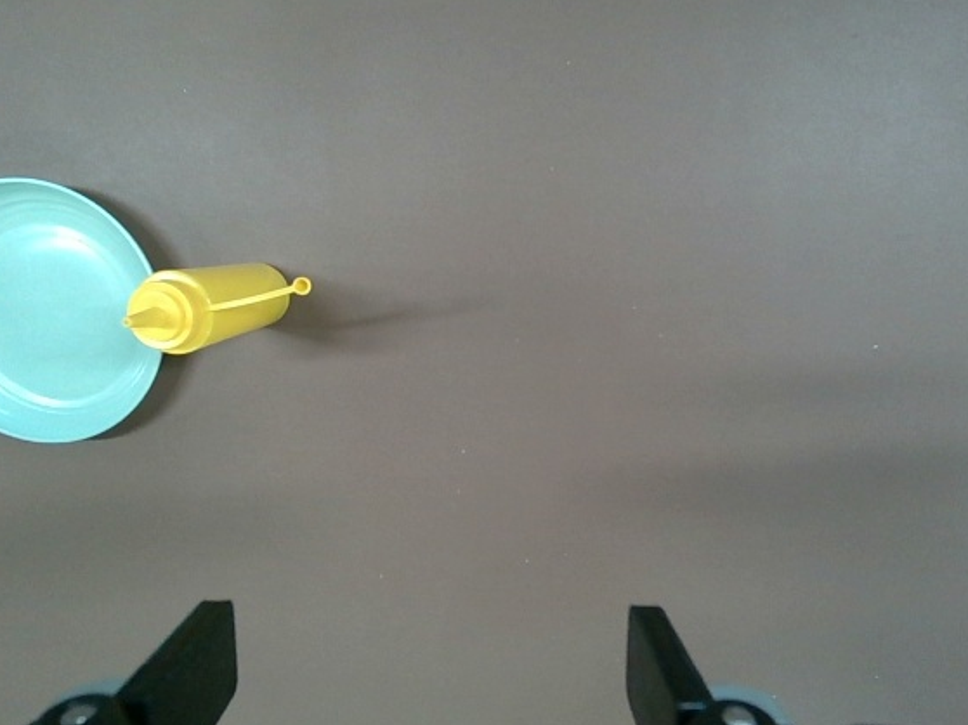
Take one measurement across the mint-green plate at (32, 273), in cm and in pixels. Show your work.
Physical size ≈ 19.7 cm
Edges: (41, 181), (41, 441)
Size in the image = 441 − 181 = 260 px
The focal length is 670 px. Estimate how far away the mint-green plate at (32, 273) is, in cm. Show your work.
Depth = focal length × physical size ÷ size in the image = 670 × 19.7 ÷ 260 = 50.8 cm
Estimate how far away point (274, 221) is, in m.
0.500
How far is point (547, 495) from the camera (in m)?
0.534
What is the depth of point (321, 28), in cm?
47.3
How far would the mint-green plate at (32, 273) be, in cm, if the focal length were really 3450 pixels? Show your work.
Depth = focal length × physical size ÷ size in the image = 3450 × 19.7 ÷ 260 = 261.4 cm
